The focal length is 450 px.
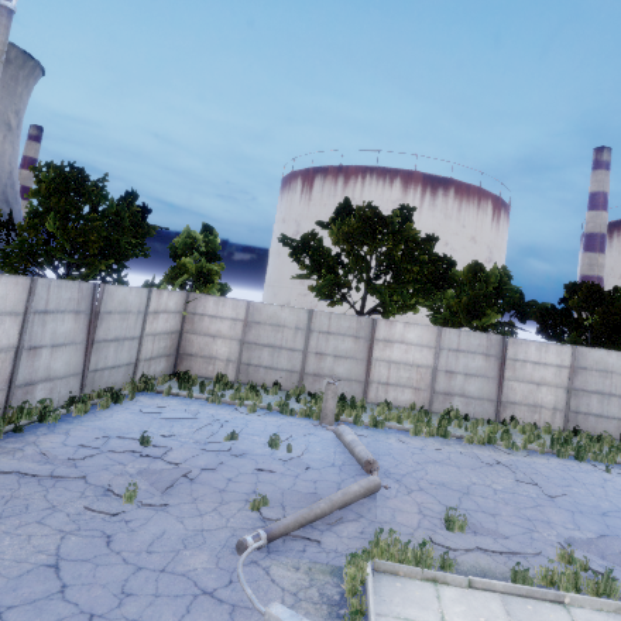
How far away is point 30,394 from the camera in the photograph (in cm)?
1352

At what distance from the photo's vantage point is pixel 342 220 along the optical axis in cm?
2233

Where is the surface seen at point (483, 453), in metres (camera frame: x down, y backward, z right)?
(4.59, -14.63, 5.67)

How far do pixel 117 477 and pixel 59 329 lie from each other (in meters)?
6.02

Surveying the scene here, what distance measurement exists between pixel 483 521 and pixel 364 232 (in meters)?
14.0

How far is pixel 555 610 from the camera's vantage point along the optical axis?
700cm

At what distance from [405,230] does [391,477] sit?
1180 centimetres

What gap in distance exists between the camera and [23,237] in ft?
59.6

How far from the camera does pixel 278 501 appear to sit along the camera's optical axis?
9853 millimetres

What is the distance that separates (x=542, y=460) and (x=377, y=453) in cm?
573

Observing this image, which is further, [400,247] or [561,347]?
[400,247]

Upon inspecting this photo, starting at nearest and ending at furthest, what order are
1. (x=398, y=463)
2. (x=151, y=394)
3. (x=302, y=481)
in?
(x=302, y=481), (x=398, y=463), (x=151, y=394)

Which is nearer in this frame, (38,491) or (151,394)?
(38,491)

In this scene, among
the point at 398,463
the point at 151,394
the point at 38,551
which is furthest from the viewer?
the point at 151,394

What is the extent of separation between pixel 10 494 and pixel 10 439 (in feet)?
10.3

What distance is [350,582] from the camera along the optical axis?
7219 mm

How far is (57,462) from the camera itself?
35.4 ft

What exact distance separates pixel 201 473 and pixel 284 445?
305 centimetres

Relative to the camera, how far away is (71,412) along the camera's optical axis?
1444 cm

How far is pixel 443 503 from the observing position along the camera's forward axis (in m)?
10.5

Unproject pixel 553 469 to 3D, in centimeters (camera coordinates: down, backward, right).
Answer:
(489, -1378, 760)

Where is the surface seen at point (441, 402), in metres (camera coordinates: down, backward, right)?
(3.99, -19.77, 5.81)

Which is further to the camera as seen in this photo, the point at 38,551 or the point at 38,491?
the point at 38,491
